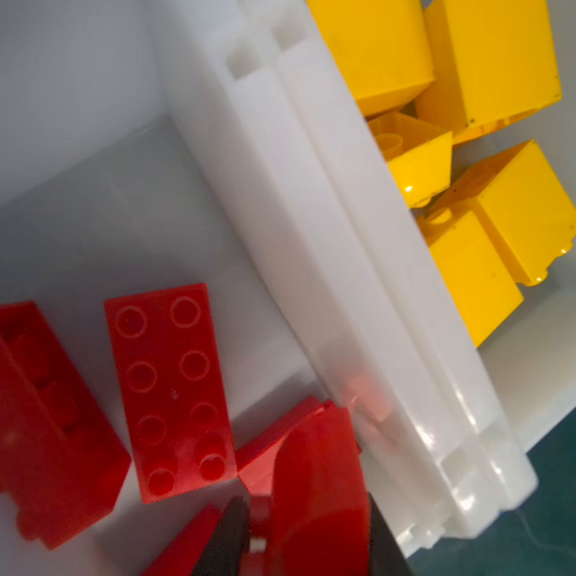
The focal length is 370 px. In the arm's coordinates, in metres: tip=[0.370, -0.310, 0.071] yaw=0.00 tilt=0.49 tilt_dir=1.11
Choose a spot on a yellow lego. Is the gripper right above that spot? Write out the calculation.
Yellow lego: at (370, 16)
Going straight down, the gripper lands at: (297, 498)
Gap right in the picture ≈ 0.029 m
Gap up in the picture ≈ 0.128 m
Picture right, in the arm's axes = (cos(yaw), sin(yaw)) = (cos(0.00), sin(0.00)) = (1.000, 0.000)
Picture up, in the arm's axes = (-sin(yaw), cos(yaw)) = (0.000, 1.000)
Move = gap right × picture right + gap up × picture up = 0.029 × (1.000, 0.000) + 0.128 × (0.000, 1.000) = (0.029, 0.128) m
Goal = tip + move = (0.370, -0.310) + (0.029, 0.128) = (0.399, -0.182) m
Length of the move = √(0.029² + 0.128²) = 0.131 m
Lined up (within 0.02 m)? 0.131 ≥ 0.02, so no
